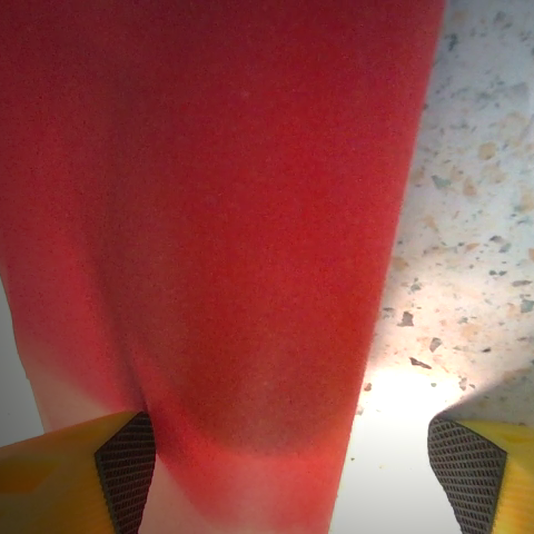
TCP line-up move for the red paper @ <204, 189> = left: 1.6 centimetres, up: 5.3 centimetres
